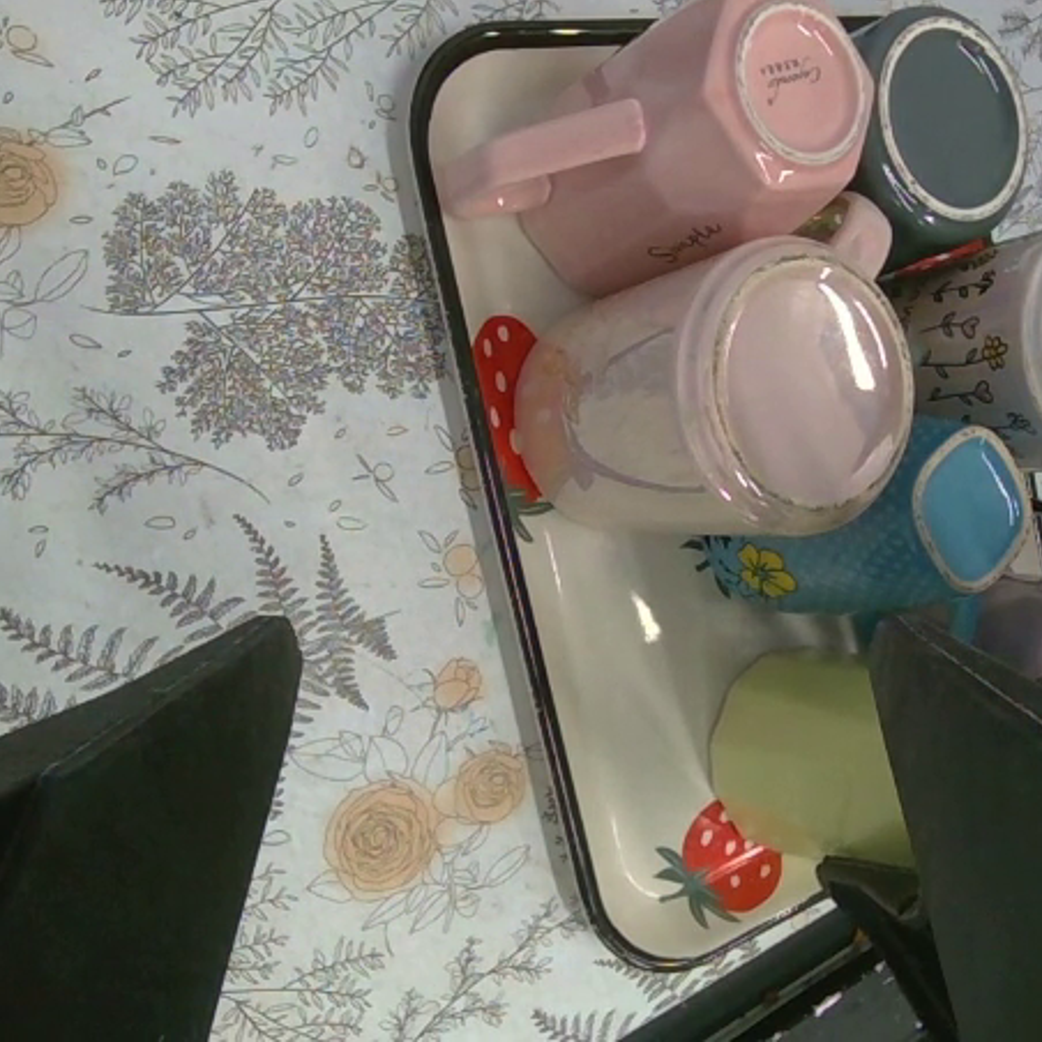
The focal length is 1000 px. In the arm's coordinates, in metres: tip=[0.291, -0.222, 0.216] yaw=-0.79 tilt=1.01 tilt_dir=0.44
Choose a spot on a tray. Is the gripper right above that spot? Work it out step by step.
Tray: pixel (630, 639)
Going straight down, the gripper lands at: (308, 580)
Offset right in the image ≈ 0.120 m
Offset up in the image ≈ -0.024 m
Image right, in the arm's axes = (cos(yaw), sin(yaw)) = (cos(-0.79), sin(-0.79)) = (0.704, -0.710)
Image up, in the arm's axes = (-sin(yaw), cos(yaw)) = (0.710, 0.704)
Move = offset right × image right + offset up × image up = 0.120 × (0.704, -0.710) + (-0.024) × (0.710, 0.704) = (0.067, -0.102) m
Goal = tip + move = (0.291, -0.222) + (0.067, -0.102) = (0.358, -0.324) m
Distance to move = √(0.067² + (-0.102)²) = 0.122 m
Lined up (within 0.02 m)? 0.122 ≥ 0.02, so no
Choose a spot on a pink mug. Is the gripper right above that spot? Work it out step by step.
Pink mug: pixel (690, 153)
Going straight down, the gripper lands at: (308, 580)
Offset right in the image ≈ 0.083 m
Offset up in the image ≈ 0.123 m
Image right, in the arm's axes = (cos(yaw), sin(yaw)) = (cos(-0.79), sin(-0.79)) = (0.704, -0.710)
Image up, in the arm's axes = (-sin(yaw), cos(yaw)) = (0.710, 0.704)
Move = offset right × image right + offset up × image up = 0.083 × (0.704, -0.710) + 0.123 × (0.710, 0.704) = (0.146, 0.028) m
Goal = tip + move = (0.291, -0.222) + (0.146, 0.028) = (0.437, -0.194) m
Distance to move = √(0.146² + 0.028²) = 0.149 m
Lined up (within 0.02 m)? 0.149 ≥ 0.02, so no
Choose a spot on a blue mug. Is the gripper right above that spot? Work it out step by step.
Blue mug: pixel (920, 552)
Going straight down, the gripper lands at: (308, 580)
Offset right in the image ≈ 0.168 m
Offset up in the image ≈ 0.010 m
Image right, in the arm's axes = (cos(yaw), sin(yaw)) = (cos(-0.79), sin(-0.79)) = (0.704, -0.710)
Image up, in the arm's axes = (-sin(yaw), cos(yaw)) = (0.710, 0.704)
Move = offset right × image right + offset up × image up = 0.168 × (0.704, -0.710) + 0.010 × (0.710, 0.704) = (0.125, -0.112) m
Goal = tip + move = (0.291, -0.222) + (0.125, -0.112) = (0.416, -0.334) m
Distance to move = √(0.125² + (-0.112)²) = 0.168 m
Lined up (within 0.02 m)? 0.168 ≥ 0.02, so no
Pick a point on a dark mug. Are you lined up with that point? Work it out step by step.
Dark mug: pixel (941, 164)
Going straight down, the gripper lands at: (308, 580)
Offset right in the image ≈ 0.191 m
Offset up in the image ≈ 0.143 m
Image right, in the arm's axes = (cos(yaw), sin(yaw)) = (cos(-0.79), sin(-0.79)) = (0.704, -0.710)
Image up, in the arm's axes = (-sin(yaw), cos(yaw)) = (0.710, 0.704)
Move = offset right × image right + offset up × image up = 0.191 × (0.704, -0.710) + 0.143 × (0.710, 0.704) = (0.236, -0.035) m
Goal = tip + move = (0.291, -0.222) + (0.236, -0.035) = (0.527, -0.257) m
Distance to move = √(0.236² + (-0.035)²) = 0.239 m
Lined up (within 0.02 m)? 0.239 ≥ 0.02, so no
